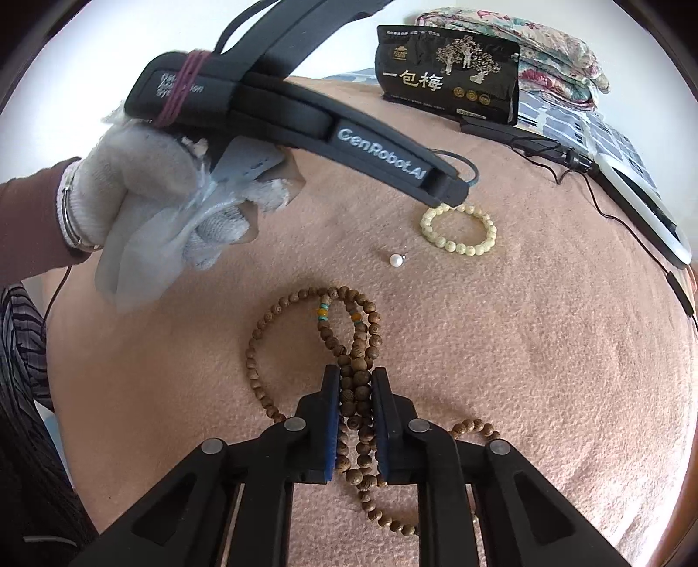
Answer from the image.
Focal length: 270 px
Which is farther from the spot the photo was taken from, the fuzzy blanket at column 545, row 349 or the spot at column 383, row 402?
Options: the spot at column 383, row 402 | the fuzzy blanket at column 545, row 349
the fuzzy blanket at column 545, row 349
Nearer to camera: the spot at column 477, row 138, or the spot at column 471, row 232?
Options: the spot at column 477, row 138 | the spot at column 471, row 232
the spot at column 471, row 232
Given the spot at column 376, row 230 and the spot at column 135, row 210, return the one farther from the camera.
Options: the spot at column 376, row 230 | the spot at column 135, row 210
the spot at column 376, row 230
Kindly provide the distance between the fuzzy blanket at column 545, row 349 and the spot at column 236, row 111.
Options: 8 in | 5 in | 13 in
8 in
For the spot at column 497, row 398 and the spot at column 236, row 111, which is farther from the camera?
Options: the spot at column 497, row 398 | the spot at column 236, row 111
the spot at column 497, row 398
What is the true 3D distance from the spot at column 376, row 230 to the spot at column 477, row 138?
Options: 5 in | 19 in | 2 in | 9 in
9 in
what is distance between the spot at column 497, row 398 and the spot at column 471, row 232
Options: 5 in | 3 in
5 in
